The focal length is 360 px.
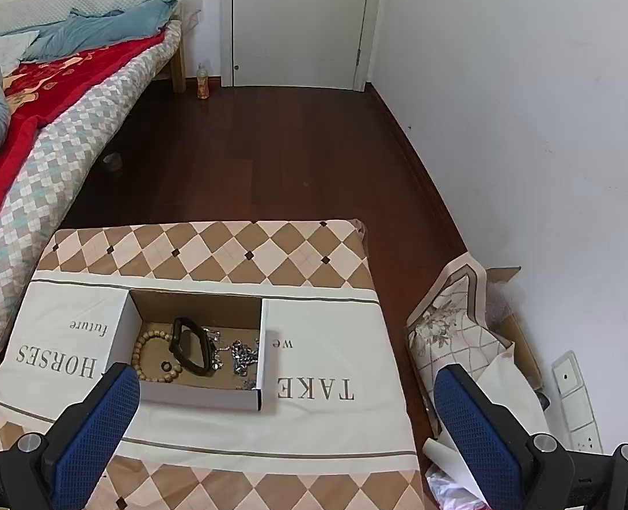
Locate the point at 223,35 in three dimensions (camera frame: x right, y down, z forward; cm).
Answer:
(-51.8, -132.6, 178.9)

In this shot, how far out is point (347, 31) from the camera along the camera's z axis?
6.104 ft

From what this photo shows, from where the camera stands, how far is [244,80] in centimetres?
205.3

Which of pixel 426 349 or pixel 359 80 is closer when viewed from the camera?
pixel 426 349

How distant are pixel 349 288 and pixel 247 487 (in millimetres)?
316

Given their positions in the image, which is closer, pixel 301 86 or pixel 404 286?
pixel 404 286

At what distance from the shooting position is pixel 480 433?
7.8 centimetres

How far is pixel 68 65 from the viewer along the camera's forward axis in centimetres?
113.2

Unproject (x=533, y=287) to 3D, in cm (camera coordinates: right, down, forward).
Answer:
(58.0, 8.1, 80.6)

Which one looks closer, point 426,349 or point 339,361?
point 339,361

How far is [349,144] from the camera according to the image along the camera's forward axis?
1685 millimetres

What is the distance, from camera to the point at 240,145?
157.3 centimetres

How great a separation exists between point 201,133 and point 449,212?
120.7 centimetres

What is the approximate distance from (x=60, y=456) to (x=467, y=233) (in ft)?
4.105

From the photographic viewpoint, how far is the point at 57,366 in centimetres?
37.6

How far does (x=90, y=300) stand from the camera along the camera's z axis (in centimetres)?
45.4

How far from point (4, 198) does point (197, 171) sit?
92.5 centimetres

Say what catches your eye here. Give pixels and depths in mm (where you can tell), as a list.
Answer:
- wooden bead bracelet (143, 354)
- small open cardboard box (197, 395): 347 mm
- silver chain (244, 354)
- diamond-patterned cloth (231, 495): 316 mm
- black band (191, 349)
